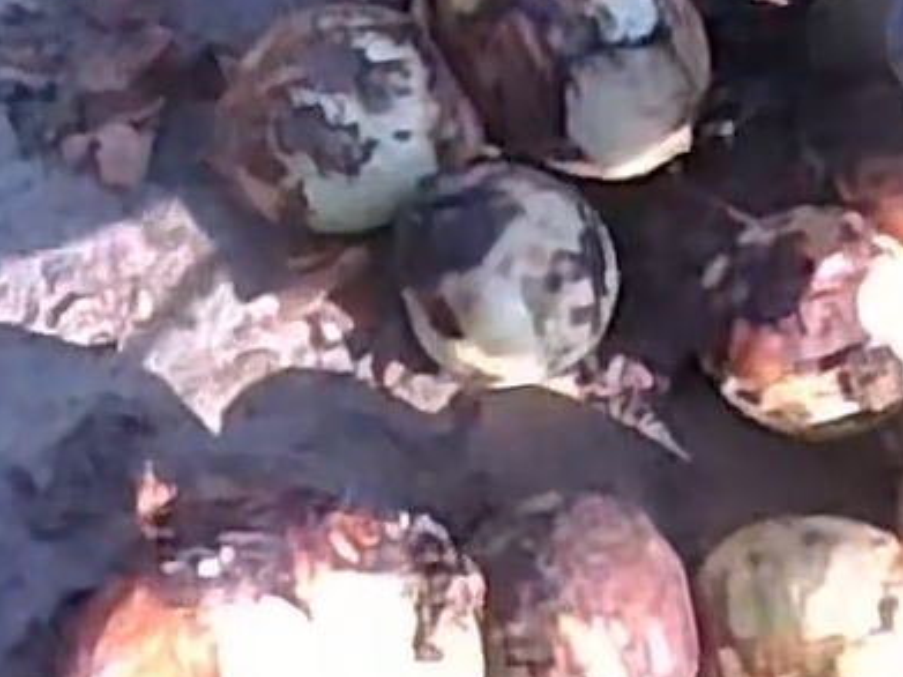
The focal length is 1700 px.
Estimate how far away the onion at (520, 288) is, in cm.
45.3
